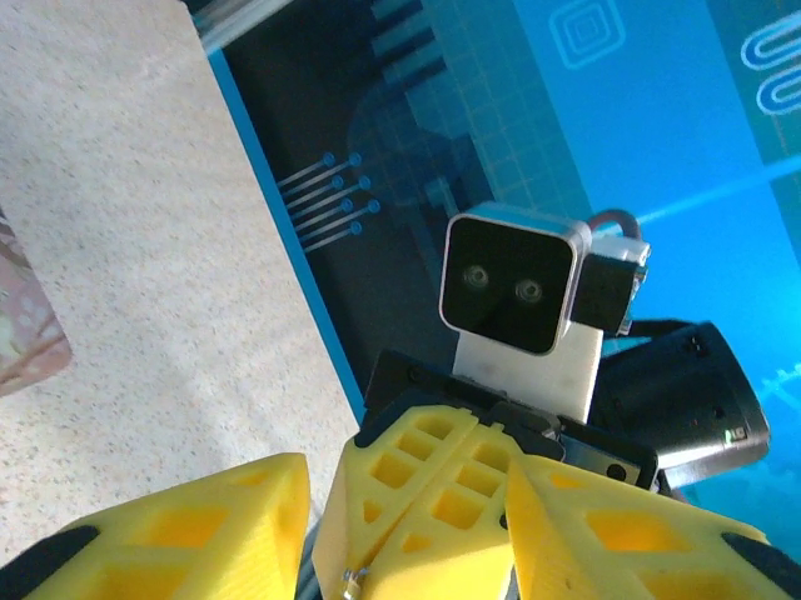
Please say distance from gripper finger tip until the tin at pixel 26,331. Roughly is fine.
28 cm
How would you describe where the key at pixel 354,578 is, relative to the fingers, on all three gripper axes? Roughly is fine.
Left 1 cm, then down 2 cm, then back 1 cm
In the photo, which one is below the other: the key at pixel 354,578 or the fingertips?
The key at pixel 354,578
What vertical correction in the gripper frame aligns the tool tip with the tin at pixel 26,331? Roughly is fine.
Down 7 cm
